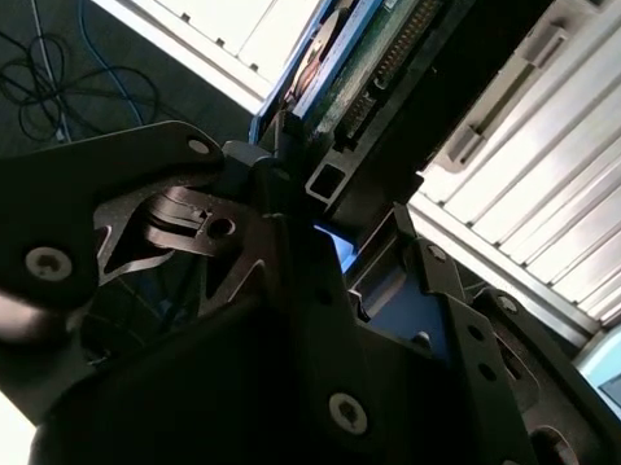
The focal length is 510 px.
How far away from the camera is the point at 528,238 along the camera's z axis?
557 millimetres

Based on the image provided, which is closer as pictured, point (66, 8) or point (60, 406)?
point (60, 406)

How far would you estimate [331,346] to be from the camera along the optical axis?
0.080 meters

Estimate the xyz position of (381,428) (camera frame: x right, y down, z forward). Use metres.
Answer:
(0.009, 0.026, 0.072)

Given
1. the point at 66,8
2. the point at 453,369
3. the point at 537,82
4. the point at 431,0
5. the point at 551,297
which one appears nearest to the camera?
the point at 453,369

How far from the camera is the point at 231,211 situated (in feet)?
0.376

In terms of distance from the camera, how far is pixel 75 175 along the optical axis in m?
0.086

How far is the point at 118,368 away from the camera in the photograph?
66 mm

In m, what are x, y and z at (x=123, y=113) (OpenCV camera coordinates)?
(-0.501, -0.320, 1.330)

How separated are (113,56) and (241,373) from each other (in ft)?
4.497

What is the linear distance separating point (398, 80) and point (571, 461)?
0.087 m

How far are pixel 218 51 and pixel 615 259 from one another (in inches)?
18.30

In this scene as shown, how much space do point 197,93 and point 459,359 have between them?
130.7 centimetres

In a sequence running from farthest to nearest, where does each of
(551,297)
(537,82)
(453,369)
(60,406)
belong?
(551,297) > (537,82) > (453,369) > (60,406)

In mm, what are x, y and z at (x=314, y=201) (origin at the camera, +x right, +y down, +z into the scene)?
(1, -8, 138)

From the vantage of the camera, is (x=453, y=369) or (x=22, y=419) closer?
(x=22, y=419)

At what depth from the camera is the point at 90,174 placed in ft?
0.288

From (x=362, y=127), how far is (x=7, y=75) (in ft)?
4.823

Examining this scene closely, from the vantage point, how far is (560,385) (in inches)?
4.31

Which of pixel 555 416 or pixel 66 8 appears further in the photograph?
pixel 66 8

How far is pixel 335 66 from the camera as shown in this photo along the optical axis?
15.1cm

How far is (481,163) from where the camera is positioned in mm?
519

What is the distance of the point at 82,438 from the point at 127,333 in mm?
1702
